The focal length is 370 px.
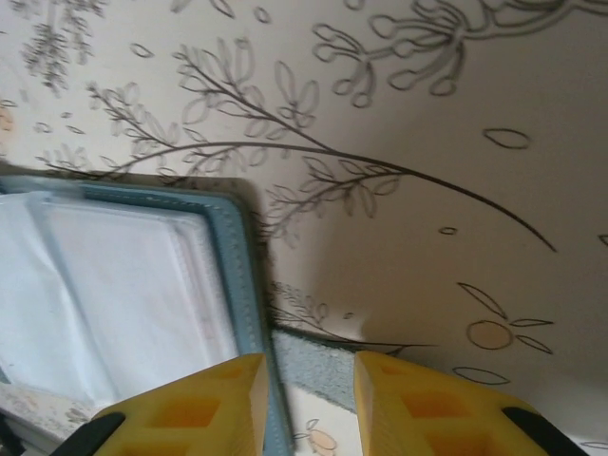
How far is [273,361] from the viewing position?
0.366 feet

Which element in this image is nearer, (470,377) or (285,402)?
(470,377)

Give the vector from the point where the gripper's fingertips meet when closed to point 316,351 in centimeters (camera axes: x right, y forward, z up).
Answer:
(0.2, 1.0, 0.1)

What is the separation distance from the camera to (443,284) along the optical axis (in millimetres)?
77

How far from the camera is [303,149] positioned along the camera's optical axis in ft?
0.25

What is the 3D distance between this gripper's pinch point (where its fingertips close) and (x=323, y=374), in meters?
0.01

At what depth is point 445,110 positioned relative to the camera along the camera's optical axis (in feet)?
0.20

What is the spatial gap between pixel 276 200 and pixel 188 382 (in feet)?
0.14

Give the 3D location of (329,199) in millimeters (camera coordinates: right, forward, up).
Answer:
(5, 79, 6)

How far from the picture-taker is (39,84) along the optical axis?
102mm

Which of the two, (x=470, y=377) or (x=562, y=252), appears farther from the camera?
(x=470, y=377)

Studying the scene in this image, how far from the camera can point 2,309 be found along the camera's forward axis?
0.534 feet

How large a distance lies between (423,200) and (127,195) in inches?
3.10

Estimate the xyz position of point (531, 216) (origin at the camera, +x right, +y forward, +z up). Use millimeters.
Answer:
(39, 64, 2)

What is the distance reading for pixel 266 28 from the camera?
6.8 centimetres

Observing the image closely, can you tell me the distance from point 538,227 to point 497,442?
35mm

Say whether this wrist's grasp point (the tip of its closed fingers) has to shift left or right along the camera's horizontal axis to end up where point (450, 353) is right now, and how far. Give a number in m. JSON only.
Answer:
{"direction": "right", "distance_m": 0.032}

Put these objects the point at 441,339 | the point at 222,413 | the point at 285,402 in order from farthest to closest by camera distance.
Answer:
the point at 285,402 → the point at 441,339 → the point at 222,413

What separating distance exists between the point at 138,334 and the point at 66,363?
63 mm

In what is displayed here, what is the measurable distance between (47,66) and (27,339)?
0.423 feet

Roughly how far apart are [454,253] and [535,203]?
0.02m

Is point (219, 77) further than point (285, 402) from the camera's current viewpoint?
No

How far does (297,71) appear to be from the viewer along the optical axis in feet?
0.23

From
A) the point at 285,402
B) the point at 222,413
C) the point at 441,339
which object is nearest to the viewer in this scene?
the point at 222,413

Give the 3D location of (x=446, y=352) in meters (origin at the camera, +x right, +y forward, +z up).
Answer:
(0.032, 0.085, -0.029)

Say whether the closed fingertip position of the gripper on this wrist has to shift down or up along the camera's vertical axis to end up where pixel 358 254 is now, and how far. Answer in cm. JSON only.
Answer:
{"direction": "up", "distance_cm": 3.0}

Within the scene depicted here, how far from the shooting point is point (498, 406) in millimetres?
63
